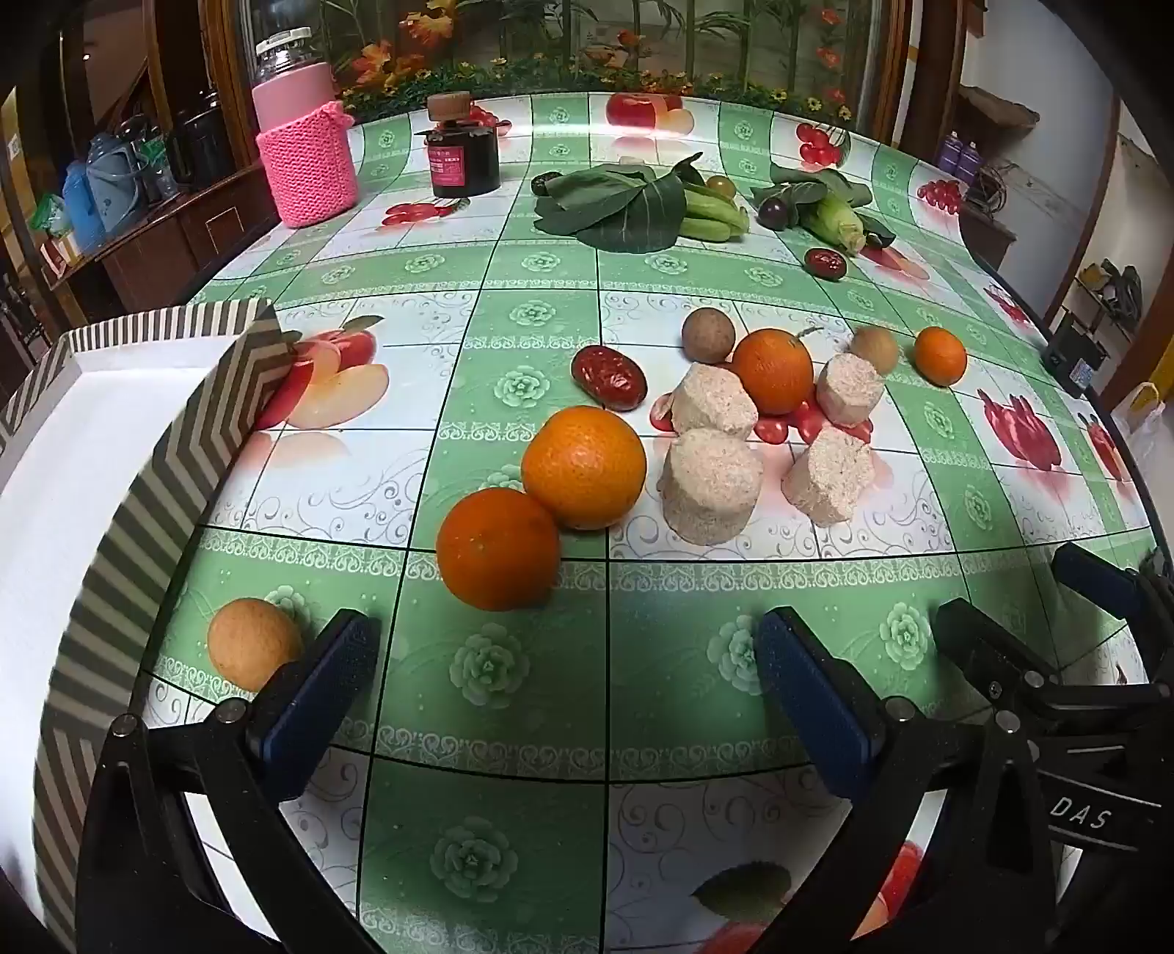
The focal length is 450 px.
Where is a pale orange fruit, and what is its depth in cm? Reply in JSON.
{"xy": [254, 644], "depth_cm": 8.7}
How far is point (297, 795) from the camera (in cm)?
5.9
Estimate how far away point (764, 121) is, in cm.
32.8
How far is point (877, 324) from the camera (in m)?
0.204
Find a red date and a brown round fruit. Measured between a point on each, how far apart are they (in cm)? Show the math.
Red date: at (610, 376), depth ≈ 15.0 cm
Brown round fruit: at (706, 335), depth ≈ 16.0 cm
Difference in the image plane ≈ 4.4 cm
Depth difference = 16.0 - 15.0 = 1.0 cm
Distance = √(difference in the image plane² + depth difference²) = √(4.4² + 1.0²) = 4.5 cm
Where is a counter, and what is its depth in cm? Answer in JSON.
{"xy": [529, 734], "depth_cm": 9.6}
